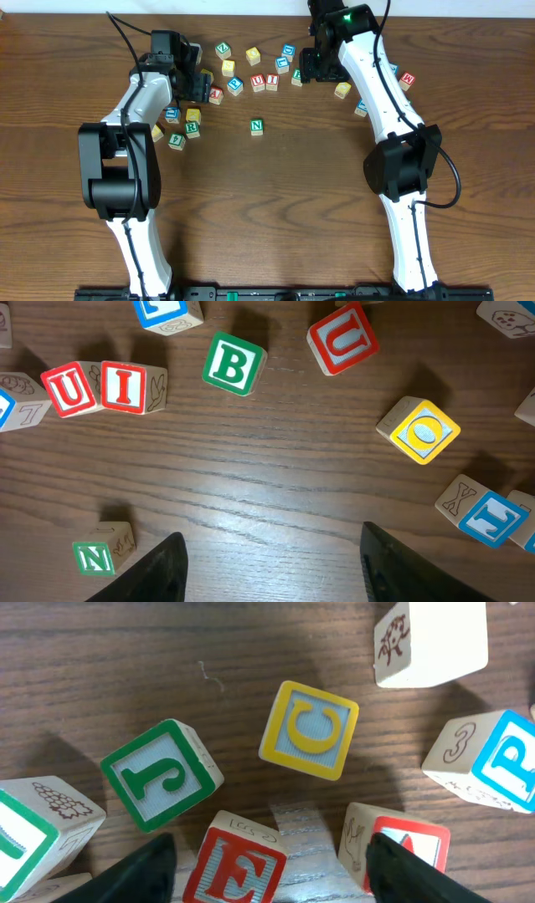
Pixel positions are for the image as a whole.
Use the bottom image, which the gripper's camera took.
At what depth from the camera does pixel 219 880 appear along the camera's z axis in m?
0.09

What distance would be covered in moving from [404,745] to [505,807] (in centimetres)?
4.5

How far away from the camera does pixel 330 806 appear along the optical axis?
127 mm

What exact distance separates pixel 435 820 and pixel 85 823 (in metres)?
0.15

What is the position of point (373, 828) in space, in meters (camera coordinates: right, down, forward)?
(0.038, 0.027, 0.099)

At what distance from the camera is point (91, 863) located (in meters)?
0.12

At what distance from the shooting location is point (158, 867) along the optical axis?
81mm

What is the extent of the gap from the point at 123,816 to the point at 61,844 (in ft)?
0.09

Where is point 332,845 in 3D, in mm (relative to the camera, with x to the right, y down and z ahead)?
(29, 43, 127)

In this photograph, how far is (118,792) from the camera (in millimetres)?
91

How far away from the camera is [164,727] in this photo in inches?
3.64

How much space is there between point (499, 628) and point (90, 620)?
197mm

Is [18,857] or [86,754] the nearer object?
[18,857]

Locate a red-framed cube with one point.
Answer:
(401,840)

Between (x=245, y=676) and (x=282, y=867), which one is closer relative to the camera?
(x=282, y=867)

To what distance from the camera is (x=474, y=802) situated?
0.435 feet

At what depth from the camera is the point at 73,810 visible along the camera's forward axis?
10.4 cm
